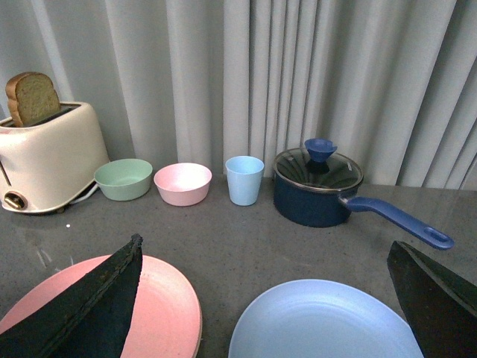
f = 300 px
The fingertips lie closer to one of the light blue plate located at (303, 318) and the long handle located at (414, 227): the light blue plate.
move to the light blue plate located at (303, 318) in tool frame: Right 2.9 inches; down 10.5 inches; forward 6.4 inches.
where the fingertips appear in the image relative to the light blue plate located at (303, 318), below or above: Above.
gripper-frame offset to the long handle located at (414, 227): Right 9.5 inches; down 7.6 inches; forward 10.0 inches.
